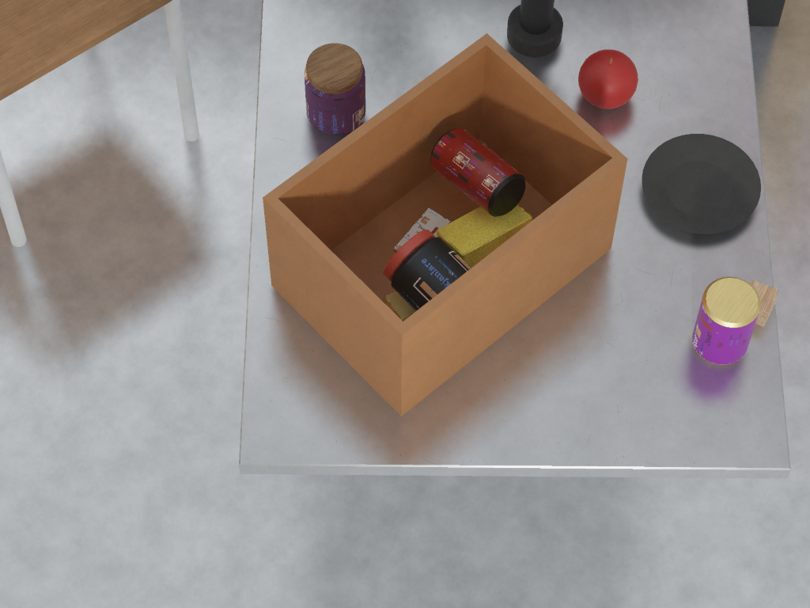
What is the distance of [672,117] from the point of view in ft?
9.500

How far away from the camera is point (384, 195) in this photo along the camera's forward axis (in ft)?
9.131

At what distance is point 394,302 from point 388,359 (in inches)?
5.88

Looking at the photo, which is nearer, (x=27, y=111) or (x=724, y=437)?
(x=724, y=437)

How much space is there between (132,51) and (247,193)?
39.7 centimetres

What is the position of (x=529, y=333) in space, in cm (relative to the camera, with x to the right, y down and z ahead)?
(16.4, 3.9, 272.6)

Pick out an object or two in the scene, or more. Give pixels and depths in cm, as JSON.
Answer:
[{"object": "plate", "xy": [701, 184], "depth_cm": 283.7}, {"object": "jar", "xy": [334, 89], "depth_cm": 278.1}]

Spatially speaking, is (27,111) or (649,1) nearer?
(649,1)

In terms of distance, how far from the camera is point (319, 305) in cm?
264.9

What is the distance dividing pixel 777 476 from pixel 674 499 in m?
0.871

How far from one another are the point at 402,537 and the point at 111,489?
1.648 feet

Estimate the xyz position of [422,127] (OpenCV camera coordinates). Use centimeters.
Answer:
(2.2, -23.2, 271.7)

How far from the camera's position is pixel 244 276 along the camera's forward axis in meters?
3.721

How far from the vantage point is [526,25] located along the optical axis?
9.550ft

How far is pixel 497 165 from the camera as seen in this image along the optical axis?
268.1 centimetres

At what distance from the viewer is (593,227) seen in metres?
2.685

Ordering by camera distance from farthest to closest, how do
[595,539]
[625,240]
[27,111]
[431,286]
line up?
[27,111], [595,539], [625,240], [431,286]

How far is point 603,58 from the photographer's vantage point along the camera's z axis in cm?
285.3
